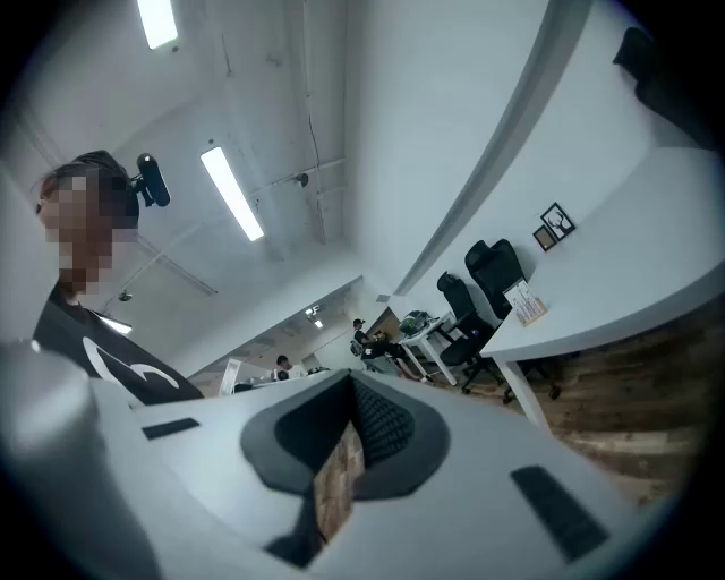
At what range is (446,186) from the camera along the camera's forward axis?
1.07m

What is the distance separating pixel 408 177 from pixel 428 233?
0.55 m

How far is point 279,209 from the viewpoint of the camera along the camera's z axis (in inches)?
85.88

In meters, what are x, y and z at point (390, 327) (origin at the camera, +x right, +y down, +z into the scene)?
(0.717, 0.891, 4.013)

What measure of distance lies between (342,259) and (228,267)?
205.3 cm

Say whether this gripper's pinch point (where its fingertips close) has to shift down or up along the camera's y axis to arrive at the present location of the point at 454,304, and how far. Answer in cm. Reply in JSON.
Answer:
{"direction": "down", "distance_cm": 8.9}

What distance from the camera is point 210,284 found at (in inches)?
97.35

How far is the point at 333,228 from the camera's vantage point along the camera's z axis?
3025 millimetres

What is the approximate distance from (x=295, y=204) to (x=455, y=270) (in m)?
2.31

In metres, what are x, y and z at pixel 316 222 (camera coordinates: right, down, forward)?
(-0.757, -1.186, 2.813)

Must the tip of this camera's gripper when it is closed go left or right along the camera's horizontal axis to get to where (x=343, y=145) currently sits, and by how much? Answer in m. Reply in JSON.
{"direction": "left", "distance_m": 0.195}

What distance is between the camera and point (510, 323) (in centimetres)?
54.4

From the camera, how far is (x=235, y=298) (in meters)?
2.67

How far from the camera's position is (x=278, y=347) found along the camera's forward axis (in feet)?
15.49

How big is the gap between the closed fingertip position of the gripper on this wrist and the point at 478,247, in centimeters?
139.9

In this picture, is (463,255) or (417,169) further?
(463,255)

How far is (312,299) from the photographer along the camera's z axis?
110.85 inches

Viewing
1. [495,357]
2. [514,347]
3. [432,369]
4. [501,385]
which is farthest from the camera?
[432,369]

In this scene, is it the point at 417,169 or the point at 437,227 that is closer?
the point at 417,169

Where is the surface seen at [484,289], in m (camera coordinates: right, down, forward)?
(1.043, -0.011, 1.259)

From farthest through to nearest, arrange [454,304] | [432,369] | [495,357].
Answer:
[432,369]
[454,304]
[495,357]

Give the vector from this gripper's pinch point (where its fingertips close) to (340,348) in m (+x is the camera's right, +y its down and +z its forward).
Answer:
(-0.560, 1.595, 4.635)

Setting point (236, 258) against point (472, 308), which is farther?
point (236, 258)

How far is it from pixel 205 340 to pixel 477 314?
13.346 feet

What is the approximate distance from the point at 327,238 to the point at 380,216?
1.46 m

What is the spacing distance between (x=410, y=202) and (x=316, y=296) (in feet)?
6.74

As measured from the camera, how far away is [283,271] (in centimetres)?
296.4
